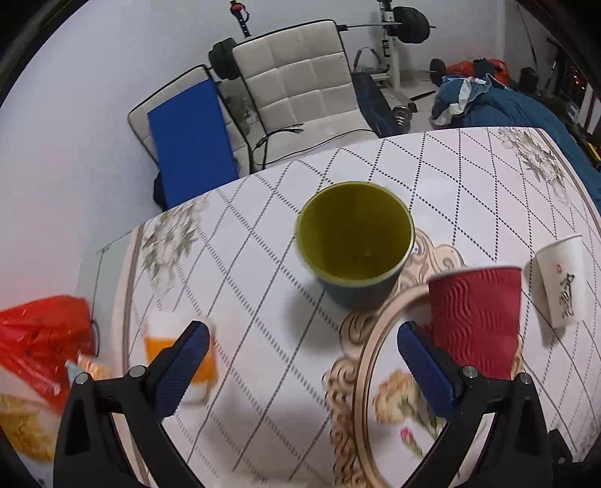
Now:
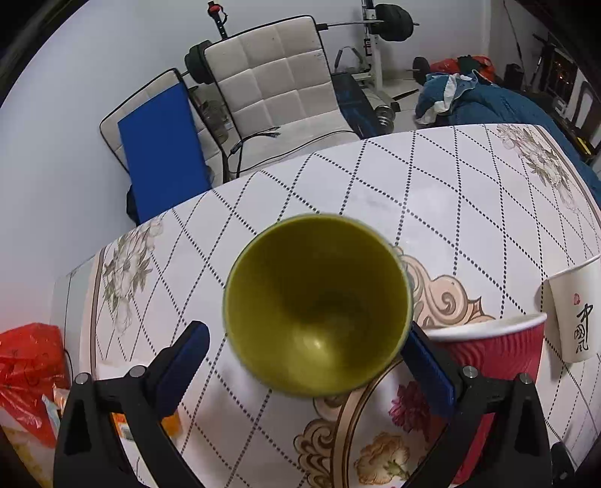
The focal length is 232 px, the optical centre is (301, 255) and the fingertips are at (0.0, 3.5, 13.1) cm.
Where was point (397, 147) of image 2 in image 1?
[410, 145]
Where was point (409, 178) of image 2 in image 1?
[419, 170]
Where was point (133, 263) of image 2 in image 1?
[177, 234]
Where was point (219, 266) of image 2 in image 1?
[263, 235]
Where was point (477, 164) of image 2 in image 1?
[477, 161]
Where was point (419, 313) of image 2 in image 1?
[424, 272]
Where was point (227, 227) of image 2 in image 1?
[269, 204]
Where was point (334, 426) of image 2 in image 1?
[357, 363]
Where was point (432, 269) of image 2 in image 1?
[435, 240]
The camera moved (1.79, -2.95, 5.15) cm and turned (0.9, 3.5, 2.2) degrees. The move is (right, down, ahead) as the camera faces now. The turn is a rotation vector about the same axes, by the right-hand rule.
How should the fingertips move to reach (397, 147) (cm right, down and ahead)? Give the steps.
Match in image 1: (410, 145)
Lens distortion: too large to triangulate
Estimated depth ≈ 22.9 cm
Right of the camera ≈ 11.1 cm
Down from the camera ≈ -12.4 cm
Offset = (right, down, depth) − fingertips = (11.1, -12.4, 22.9) − (0.0, 3.5, 13.1) = (11.1, -15.9, 9.8) cm
Between the fingers? no
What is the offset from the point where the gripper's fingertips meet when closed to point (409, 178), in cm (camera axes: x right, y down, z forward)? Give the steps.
Match in image 1: (419, 170)
Lens distortion: too large to triangulate
Estimated depth ≈ 20.9 cm
Right of the camera ≈ 11.0 cm
Down from the camera ≈ -7.9 cm
Offset = (right, down, depth) − fingertips = (11.0, -7.9, 20.9) − (0.0, 3.5, 13.1) = (11.0, -11.4, 7.8) cm
Between the fingers? no
